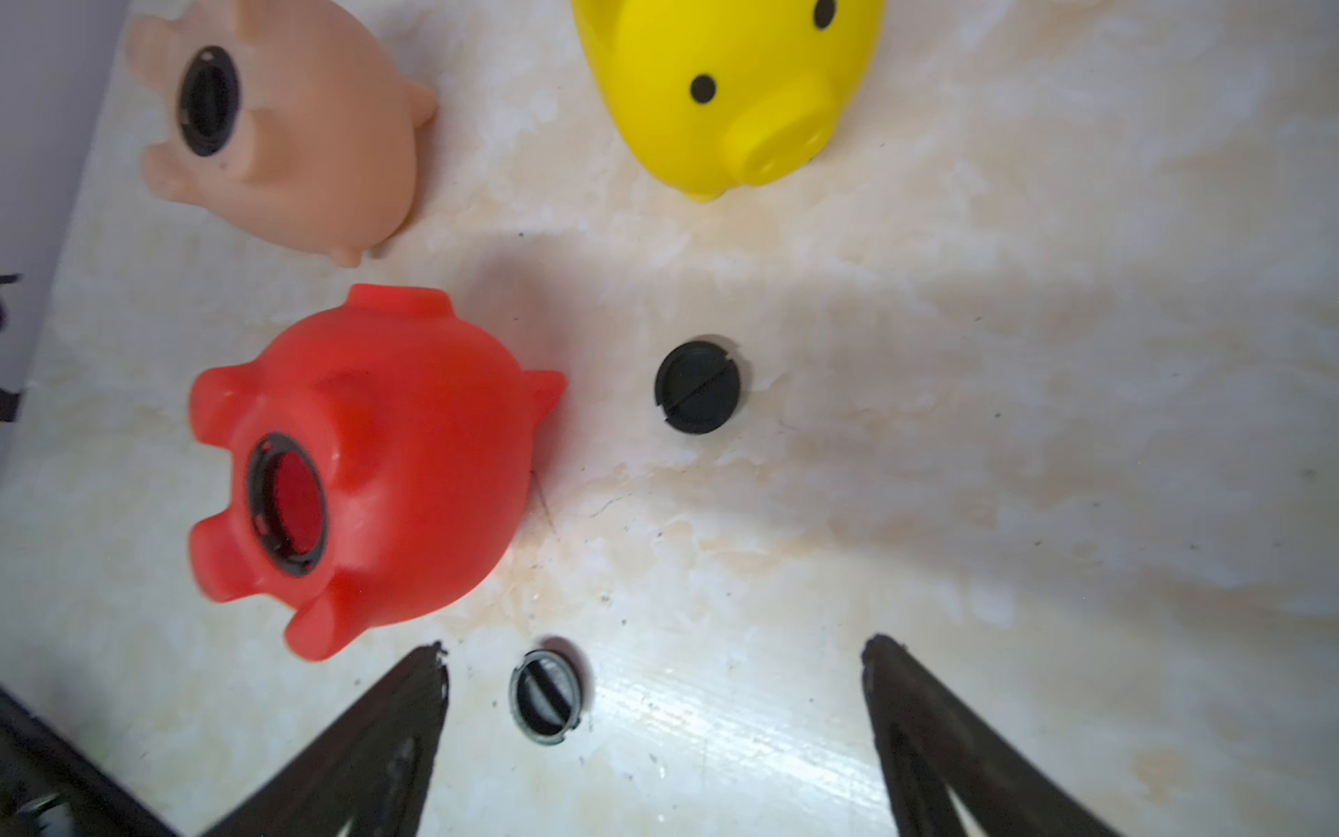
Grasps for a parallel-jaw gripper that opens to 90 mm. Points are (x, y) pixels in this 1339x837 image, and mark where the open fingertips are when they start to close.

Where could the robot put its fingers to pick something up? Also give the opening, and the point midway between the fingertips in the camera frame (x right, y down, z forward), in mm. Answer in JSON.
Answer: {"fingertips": [[663, 449], [738, 329]], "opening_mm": 59, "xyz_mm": [21, -5, 206]}

